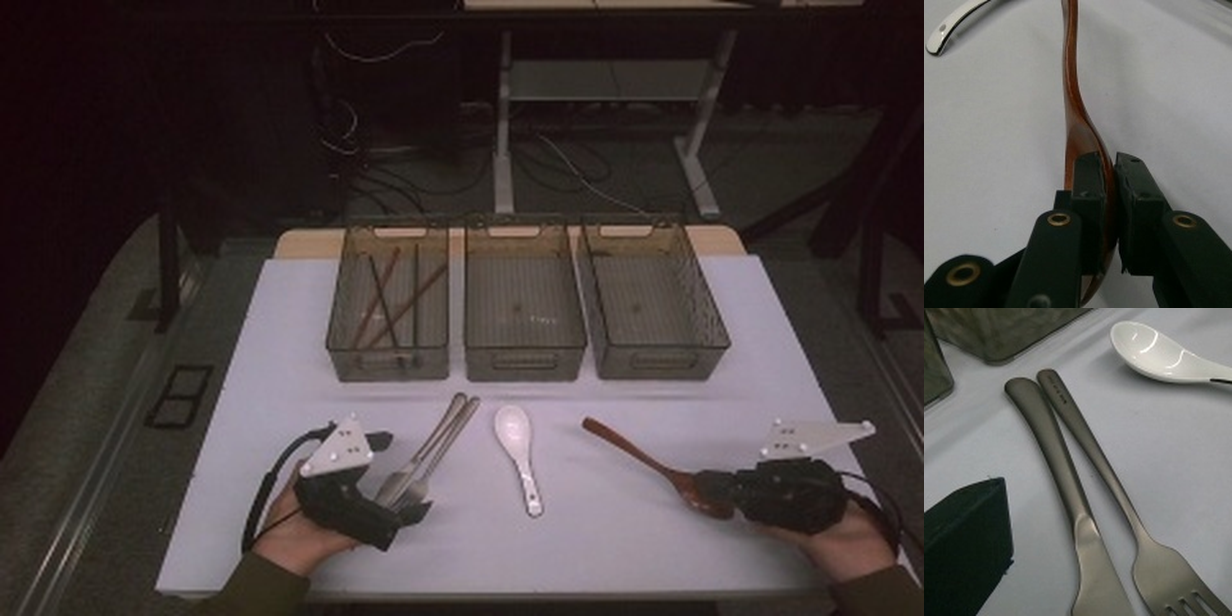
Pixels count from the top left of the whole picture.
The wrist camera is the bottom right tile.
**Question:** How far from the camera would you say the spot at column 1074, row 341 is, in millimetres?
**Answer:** 243 mm

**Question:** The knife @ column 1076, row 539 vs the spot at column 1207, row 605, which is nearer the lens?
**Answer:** The spot at column 1207, row 605

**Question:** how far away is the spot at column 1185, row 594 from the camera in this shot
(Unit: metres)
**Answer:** 0.123 m

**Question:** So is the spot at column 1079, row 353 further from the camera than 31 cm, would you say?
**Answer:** No

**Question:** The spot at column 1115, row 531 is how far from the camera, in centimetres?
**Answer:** 14.5 cm

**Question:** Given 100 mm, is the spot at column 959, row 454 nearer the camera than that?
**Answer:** No

